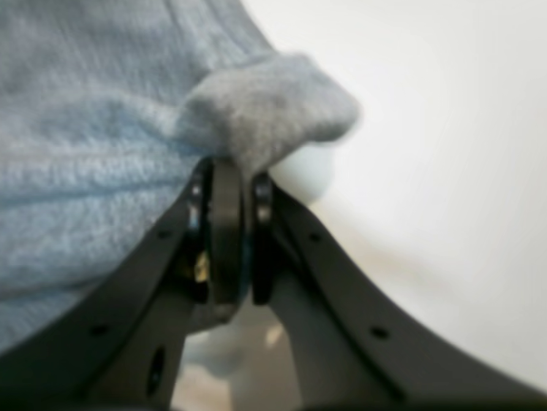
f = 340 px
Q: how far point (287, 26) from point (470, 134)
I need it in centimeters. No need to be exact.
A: Straight line: 13 centimeters.
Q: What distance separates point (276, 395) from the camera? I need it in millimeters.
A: Estimated at 216 millimeters.
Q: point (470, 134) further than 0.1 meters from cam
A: yes
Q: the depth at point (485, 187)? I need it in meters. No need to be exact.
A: 0.21 meters from the camera.
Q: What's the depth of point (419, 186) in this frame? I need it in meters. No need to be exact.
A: 0.21 meters, roughly.
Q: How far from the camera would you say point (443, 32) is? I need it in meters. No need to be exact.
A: Point (443, 32) sits about 0.21 meters away.
